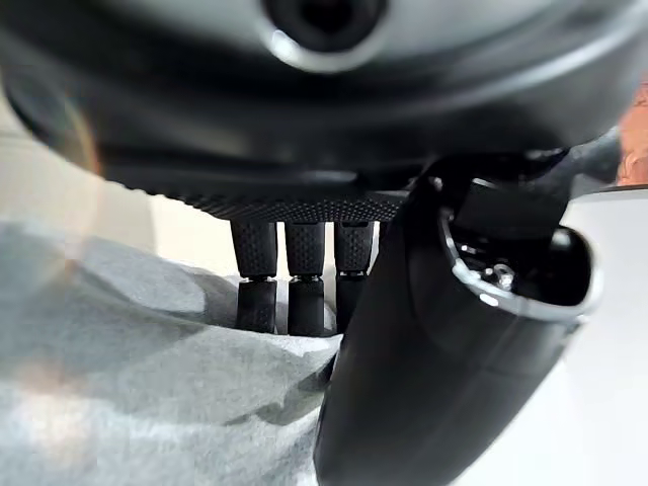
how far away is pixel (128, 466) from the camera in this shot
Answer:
0.091 m
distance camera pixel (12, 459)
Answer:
0.083 m
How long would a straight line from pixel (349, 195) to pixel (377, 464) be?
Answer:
0.066 m
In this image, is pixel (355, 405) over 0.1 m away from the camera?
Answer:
no
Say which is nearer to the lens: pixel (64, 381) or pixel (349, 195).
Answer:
pixel (349, 195)
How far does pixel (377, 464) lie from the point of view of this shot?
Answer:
0.076 m
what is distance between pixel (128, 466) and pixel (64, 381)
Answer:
0.033 m
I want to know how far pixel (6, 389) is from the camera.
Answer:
0.087 m
